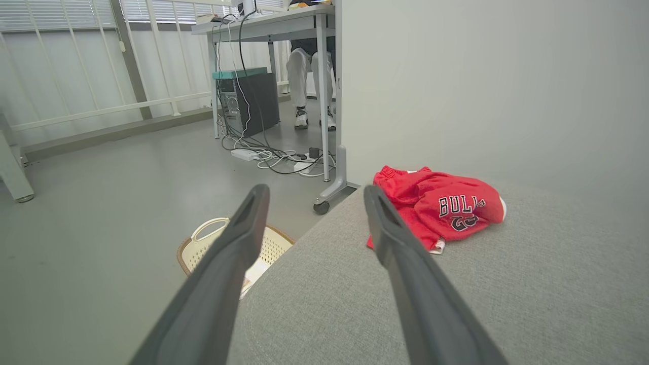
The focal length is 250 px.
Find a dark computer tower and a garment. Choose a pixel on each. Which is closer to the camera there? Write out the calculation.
Dark computer tower: pixel (257, 84), depth ≈ 195.3 cm
Garment: pixel (449, 206), depth ≈ 30.9 cm
Compare the depths: 30.9 < 195.3
Answer: garment
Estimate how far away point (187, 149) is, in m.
1.891
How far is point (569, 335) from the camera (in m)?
0.203
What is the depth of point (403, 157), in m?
0.903
